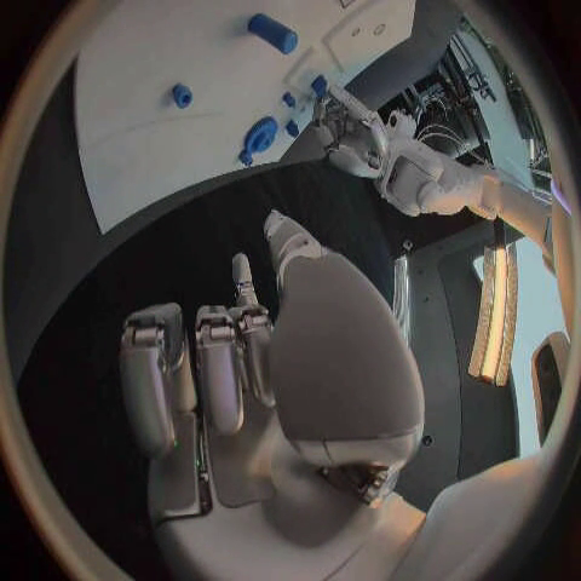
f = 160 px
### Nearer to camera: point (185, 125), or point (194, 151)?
That would be point (185, 125).

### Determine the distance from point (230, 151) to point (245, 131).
Around 3.7cm, point to point.

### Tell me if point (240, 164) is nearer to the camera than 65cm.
Yep

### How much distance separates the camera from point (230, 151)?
21.4cm, roughly.

